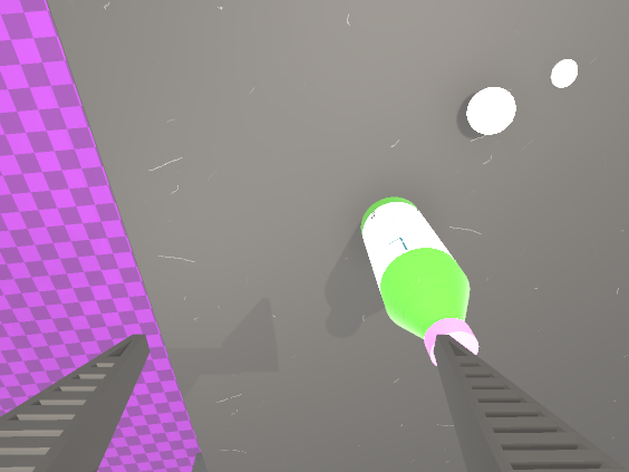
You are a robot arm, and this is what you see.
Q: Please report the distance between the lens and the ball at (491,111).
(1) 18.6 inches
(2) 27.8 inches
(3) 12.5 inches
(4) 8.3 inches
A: 3
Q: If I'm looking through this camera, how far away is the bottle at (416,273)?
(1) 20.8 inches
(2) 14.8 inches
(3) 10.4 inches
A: 3
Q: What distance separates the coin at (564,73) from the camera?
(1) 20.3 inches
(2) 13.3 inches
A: 2
